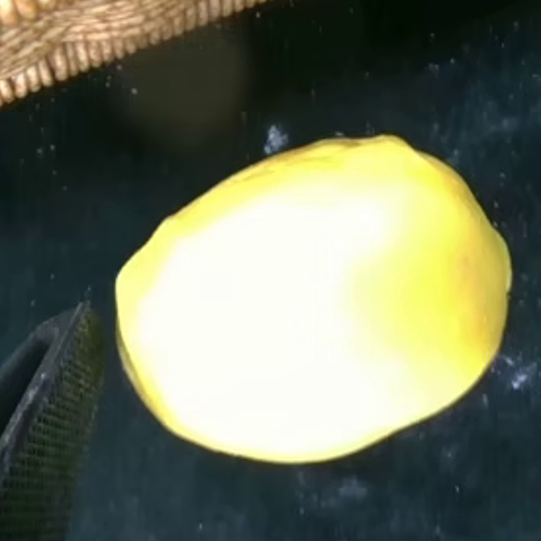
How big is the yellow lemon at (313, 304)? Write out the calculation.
Physical span ≈ 7.0 cm
Opposite edges: (140, 391), (487, 217)
Apparent span = √((487 − 140)² + (391 − 217)²) = 388 px
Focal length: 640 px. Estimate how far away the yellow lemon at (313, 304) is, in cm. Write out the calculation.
Distance = focal length × physical span / apparent span = 640 × 7.0 / 388 = 11.5 cm
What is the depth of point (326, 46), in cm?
14.6
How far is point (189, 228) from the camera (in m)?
0.109
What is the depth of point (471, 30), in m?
0.146
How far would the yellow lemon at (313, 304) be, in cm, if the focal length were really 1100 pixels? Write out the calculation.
Distance = focal length × physical span / apparent span = 1100 × 7.0 / 388 = 19.8 cm
